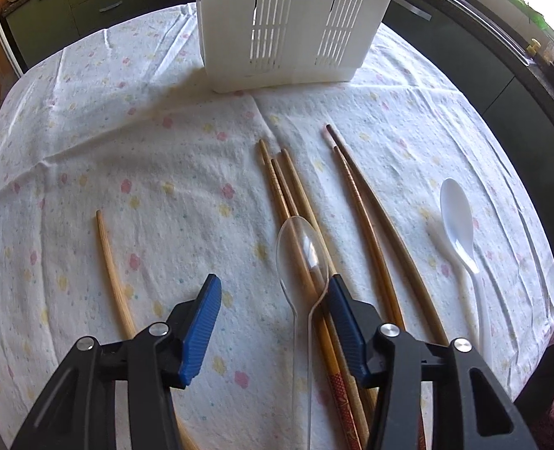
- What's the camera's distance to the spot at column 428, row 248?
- Its depth is about 0.152 meters.
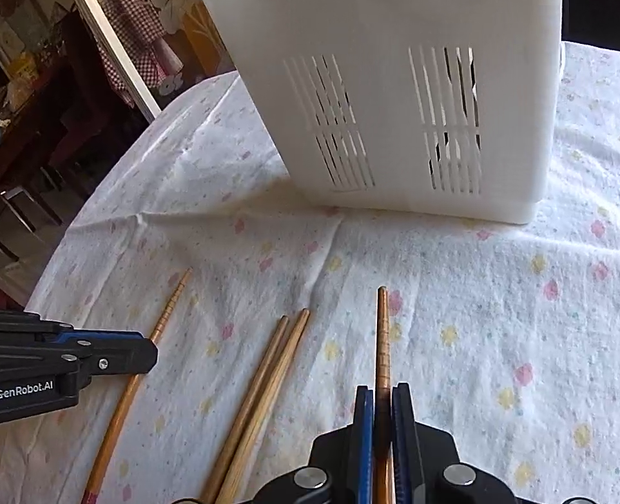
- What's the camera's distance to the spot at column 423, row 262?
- Its depth is about 0.182 meters.
